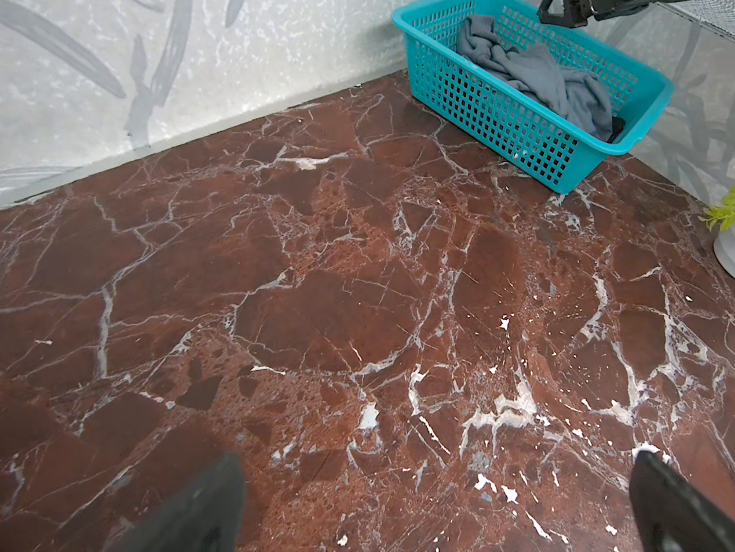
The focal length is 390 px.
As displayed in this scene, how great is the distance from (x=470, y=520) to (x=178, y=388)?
0.241m

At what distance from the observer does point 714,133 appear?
50.3 centimetres

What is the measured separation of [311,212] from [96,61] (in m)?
0.249

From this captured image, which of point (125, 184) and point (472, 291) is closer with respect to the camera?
point (472, 291)

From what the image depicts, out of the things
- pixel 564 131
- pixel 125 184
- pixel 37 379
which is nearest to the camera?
pixel 37 379

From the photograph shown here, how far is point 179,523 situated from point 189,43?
1.681 feet

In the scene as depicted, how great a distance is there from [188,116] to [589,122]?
1.704 feet

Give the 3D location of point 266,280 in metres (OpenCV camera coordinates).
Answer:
(-0.092, 0.003, 0.395)

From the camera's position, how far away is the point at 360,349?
36.0 centimetres

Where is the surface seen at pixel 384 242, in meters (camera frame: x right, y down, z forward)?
(0.022, -0.035, 0.429)

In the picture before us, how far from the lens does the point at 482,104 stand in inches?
19.03

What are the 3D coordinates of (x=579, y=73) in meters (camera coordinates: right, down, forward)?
(0.299, -0.268, 0.493)

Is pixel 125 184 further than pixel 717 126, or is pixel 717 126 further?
pixel 717 126

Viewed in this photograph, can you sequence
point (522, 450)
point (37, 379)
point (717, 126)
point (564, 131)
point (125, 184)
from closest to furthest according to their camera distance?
point (522, 450) < point (37, 379) < point (564, 131) < point (125, 184) < point (717, 126)

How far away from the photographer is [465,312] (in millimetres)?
385

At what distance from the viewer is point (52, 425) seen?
324 millimetres

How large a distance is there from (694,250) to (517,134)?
0.916ft

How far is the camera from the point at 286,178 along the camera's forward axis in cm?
47.3

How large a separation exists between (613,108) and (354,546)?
63.8 centimetres

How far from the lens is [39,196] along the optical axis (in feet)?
1.437

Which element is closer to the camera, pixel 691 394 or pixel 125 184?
pixel 691 394

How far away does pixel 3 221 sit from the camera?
41.8 cm

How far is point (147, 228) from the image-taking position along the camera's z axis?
1.388 ft
